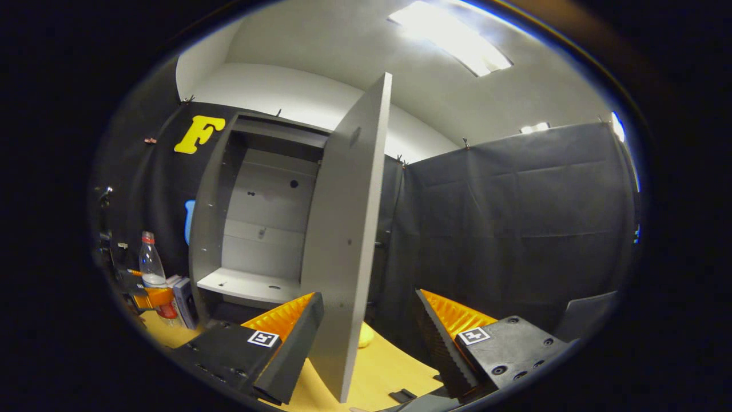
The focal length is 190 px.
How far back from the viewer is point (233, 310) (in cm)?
50.6

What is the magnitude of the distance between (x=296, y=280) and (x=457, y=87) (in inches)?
89.90

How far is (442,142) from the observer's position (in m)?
2.327

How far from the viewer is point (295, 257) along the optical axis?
71.4 cm

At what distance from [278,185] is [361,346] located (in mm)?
890

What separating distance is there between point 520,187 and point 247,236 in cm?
129.0

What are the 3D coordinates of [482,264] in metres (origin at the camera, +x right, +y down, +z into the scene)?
(0.585, 0.312, 0.769)

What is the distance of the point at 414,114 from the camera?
2.052 meters

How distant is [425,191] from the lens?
122.0 centimetres

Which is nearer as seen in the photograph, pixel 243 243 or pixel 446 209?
pixel 243 243

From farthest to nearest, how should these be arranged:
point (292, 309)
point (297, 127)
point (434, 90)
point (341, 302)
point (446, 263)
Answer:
point (434, 90) → point (446, 263) → point (297, 127) → point (341, 302) → point (292, 309)

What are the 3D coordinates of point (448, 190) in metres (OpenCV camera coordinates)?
(0.508, -0.138, 1.068)

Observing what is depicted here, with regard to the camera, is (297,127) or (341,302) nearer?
(341,302)

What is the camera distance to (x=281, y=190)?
0.728 meters

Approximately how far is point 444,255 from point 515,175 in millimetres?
651

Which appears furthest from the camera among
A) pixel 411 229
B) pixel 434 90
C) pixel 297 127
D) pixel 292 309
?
pixel 434 90

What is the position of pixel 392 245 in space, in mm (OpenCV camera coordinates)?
(177, 296, 1308)

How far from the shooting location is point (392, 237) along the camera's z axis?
4.397ft

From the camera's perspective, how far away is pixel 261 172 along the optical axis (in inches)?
27.18

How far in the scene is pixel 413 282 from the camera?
1.079 m

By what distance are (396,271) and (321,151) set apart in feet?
3.332

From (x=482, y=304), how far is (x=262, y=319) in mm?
994

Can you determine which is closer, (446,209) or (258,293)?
(258,293)
